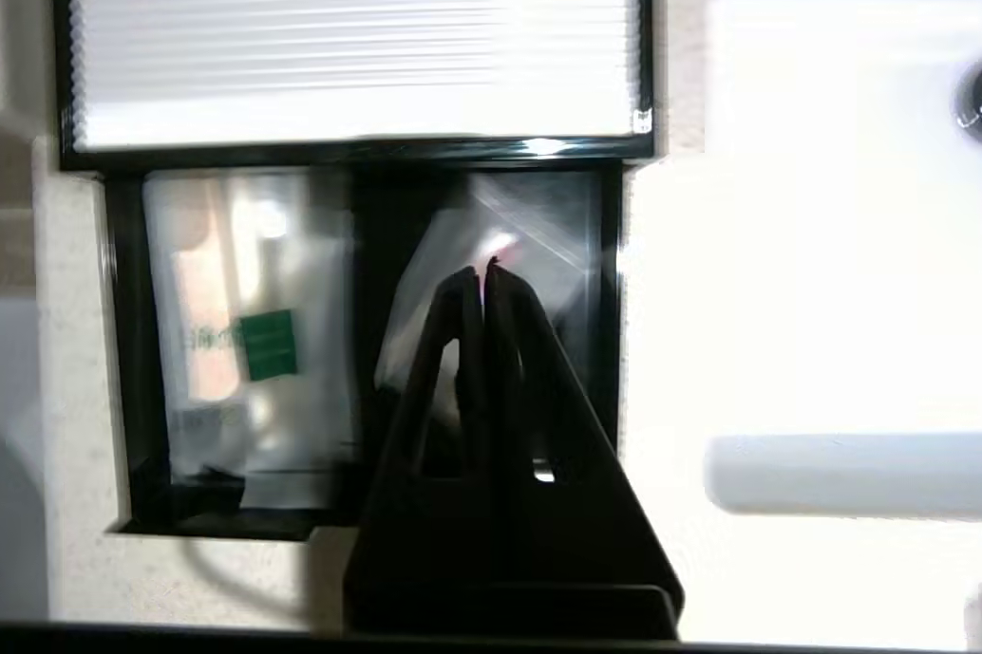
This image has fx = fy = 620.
please estimate depth for the green-label packet near (250, 340)
Answer in cm. Roughly is fine. Answer: Estimated at 26 centimeters.
Does a 1 centimeter opening suffice to grasp the green-label packet near (250, 340) across its width? (yes/no) Answer: no
Tell me how far into the scene the plain packet near (545, 227) sits, measured from the camera. Answer in cm. Roughly is fine. Answer: It's roughly 25 centimeters from the lens.
